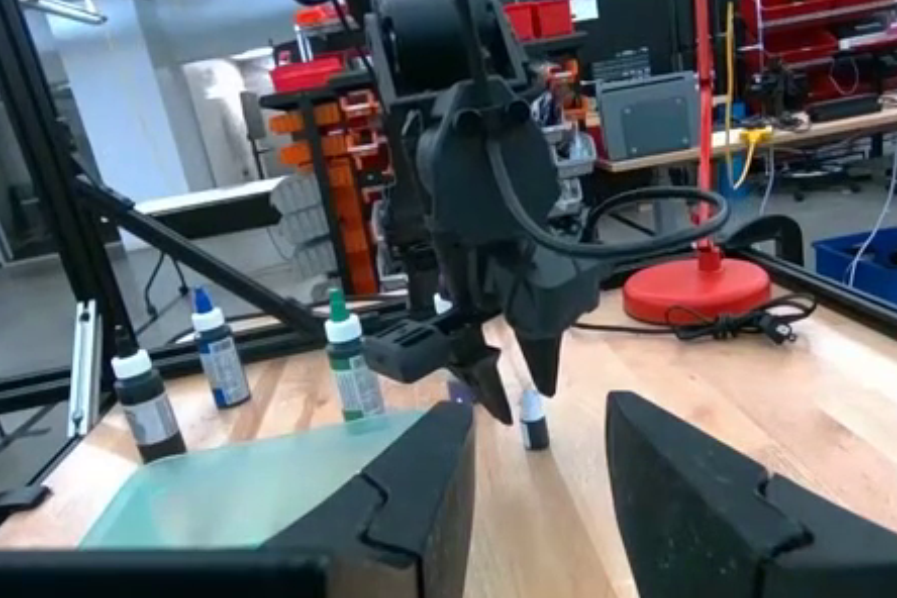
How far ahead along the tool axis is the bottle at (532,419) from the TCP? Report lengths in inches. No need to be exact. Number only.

12

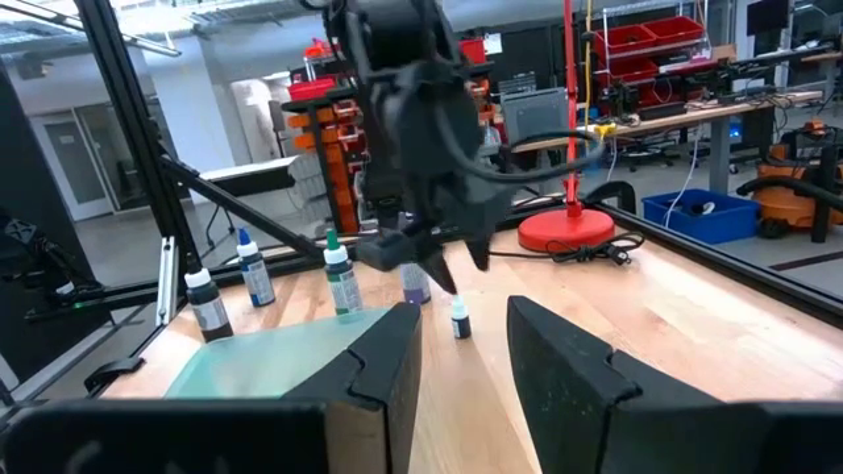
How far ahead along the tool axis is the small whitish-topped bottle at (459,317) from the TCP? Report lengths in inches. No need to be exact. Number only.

12

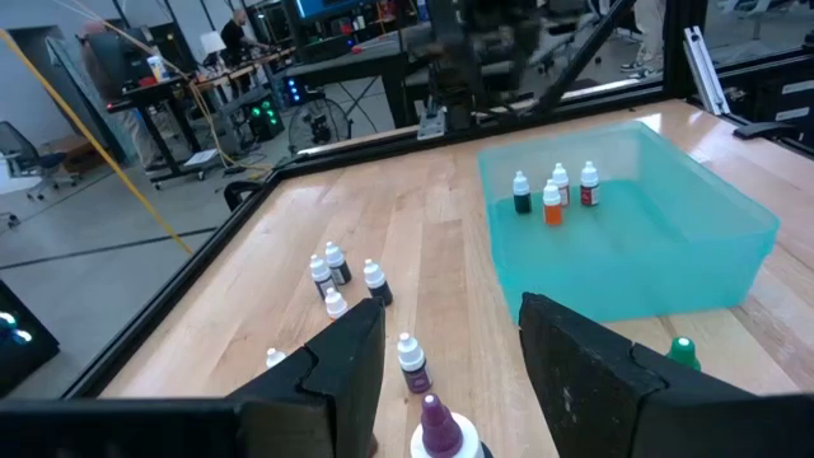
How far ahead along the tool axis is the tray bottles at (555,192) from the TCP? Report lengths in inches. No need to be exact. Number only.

12

